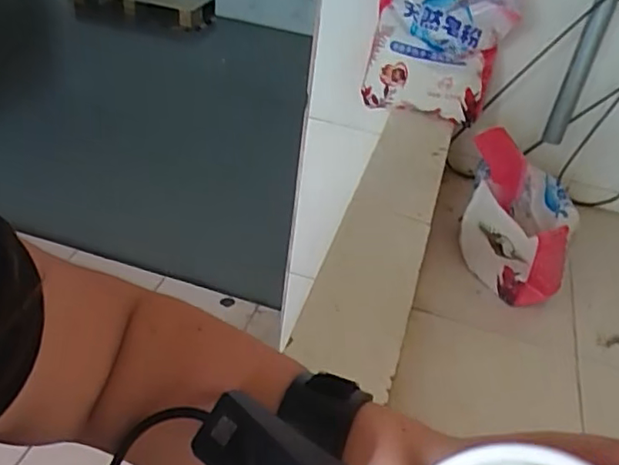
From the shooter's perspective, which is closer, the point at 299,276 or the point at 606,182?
the point at 606,182

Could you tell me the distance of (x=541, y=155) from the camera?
1.08 meters

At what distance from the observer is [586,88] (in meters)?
0.99

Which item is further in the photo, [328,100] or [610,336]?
[328,100]

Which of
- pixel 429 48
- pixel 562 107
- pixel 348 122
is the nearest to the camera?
pixel 429 48

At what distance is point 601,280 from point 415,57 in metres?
0.43

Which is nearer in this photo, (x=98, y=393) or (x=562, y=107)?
(x=98, y=393)

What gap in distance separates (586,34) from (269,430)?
35.02 inches

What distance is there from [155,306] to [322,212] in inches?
42.13

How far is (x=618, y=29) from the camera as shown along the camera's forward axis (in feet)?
2.98

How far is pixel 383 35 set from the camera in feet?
3.13

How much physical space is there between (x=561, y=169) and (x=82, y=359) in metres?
0.98

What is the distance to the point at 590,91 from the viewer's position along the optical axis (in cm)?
98.9

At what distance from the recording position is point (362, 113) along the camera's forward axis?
107.2 centimetres

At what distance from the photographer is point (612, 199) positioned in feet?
3.57

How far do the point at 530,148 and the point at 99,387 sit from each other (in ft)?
3.11

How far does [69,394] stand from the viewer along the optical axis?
298mm

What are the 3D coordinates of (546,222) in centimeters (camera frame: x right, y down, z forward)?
(34.8, -1.4, 88.7)

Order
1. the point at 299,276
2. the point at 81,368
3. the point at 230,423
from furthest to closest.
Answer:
the point at 299,276 > the point at 81,368 > the point at 230,423

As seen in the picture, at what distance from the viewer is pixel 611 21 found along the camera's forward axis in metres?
0.90

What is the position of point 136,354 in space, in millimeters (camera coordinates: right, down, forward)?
(-86, 60, 298)

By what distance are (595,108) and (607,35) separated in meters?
0.13

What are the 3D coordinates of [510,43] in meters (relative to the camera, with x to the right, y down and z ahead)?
(0.322, -0.303, 0.967)
